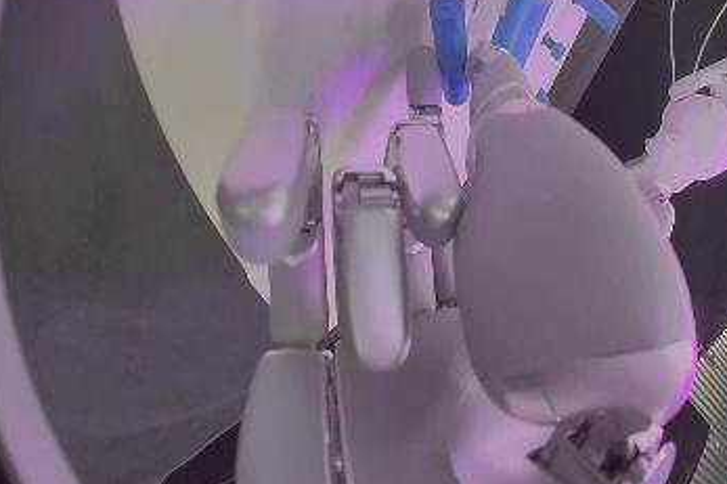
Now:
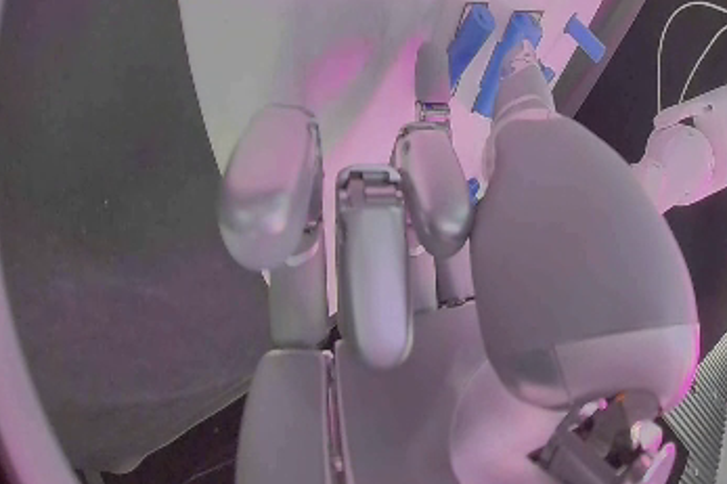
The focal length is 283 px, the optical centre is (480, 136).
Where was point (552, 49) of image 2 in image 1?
[560, 20]
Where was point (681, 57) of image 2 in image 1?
[695, 23]
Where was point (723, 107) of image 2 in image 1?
out of view
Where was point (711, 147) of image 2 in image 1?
out of view
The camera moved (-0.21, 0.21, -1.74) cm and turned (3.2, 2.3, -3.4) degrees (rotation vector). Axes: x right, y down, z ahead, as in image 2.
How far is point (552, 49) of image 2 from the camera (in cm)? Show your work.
In image 1: (560, 20)
Lens distortion: too large to triangulate
Depth by eye ≈ 28.4 cm
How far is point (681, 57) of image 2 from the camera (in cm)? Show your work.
In image 1: (695, 23)
Lens distortion: too large to triangulate
Depth by eye ≈ 59.9 cm
